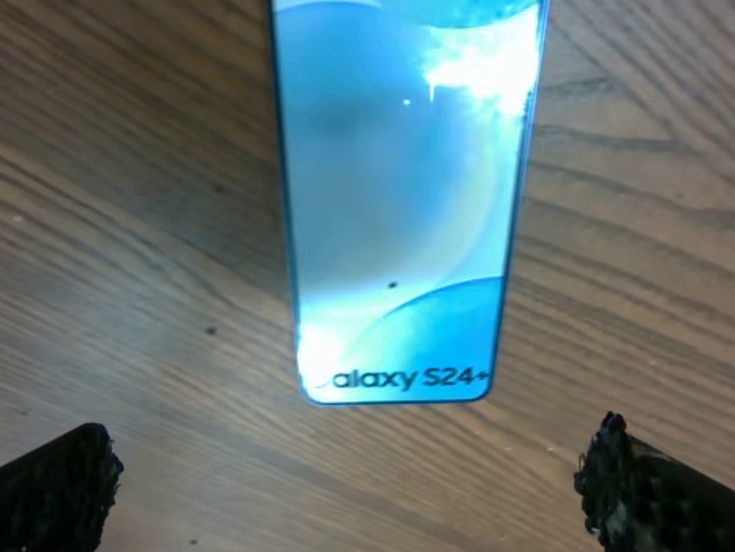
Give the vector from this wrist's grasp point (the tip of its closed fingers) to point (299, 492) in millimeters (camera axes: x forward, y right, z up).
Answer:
(139, -30, -69)

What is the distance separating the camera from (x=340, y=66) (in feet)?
0.456

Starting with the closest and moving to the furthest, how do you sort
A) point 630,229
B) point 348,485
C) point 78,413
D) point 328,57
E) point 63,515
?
point 63,515, point 328,57, point 630,229, point 78,413, point 348,485

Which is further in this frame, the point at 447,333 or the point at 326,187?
the point at 447,333

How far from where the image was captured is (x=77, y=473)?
8.1 centimetres

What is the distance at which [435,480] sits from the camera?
0.768 ft

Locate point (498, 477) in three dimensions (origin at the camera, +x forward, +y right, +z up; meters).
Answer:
(0.235, 0.062, -0.095)

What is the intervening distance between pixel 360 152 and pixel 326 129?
0.012m

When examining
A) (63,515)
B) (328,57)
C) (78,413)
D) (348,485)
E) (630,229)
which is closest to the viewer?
(63,515)

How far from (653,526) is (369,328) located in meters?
0.113

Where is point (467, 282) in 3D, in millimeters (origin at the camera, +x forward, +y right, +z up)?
(173, 35, -2)

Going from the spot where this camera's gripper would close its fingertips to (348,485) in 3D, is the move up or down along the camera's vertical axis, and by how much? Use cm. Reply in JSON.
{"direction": "down", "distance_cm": 6.4}

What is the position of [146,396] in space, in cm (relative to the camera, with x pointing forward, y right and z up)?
(20.3, -9.2, -5.0)

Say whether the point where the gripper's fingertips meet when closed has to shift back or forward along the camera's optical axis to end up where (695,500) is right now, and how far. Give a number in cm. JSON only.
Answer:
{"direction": "back", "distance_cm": 2.5}

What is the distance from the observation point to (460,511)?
9.65 inches

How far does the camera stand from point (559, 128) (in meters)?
0.159

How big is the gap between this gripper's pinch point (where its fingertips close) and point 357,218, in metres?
0.084

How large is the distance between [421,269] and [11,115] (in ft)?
0.453

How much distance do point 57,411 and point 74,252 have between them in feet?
0.257

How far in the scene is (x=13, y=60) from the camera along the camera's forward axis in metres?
0.143

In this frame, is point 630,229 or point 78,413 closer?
point 630,229

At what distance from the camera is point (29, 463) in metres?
0.072

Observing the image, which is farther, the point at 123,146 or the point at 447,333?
the point at 447,333

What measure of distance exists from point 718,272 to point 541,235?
72mm

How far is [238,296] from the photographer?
0.183m

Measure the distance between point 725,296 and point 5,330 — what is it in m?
0.276

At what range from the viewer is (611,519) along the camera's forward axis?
91 millimetres
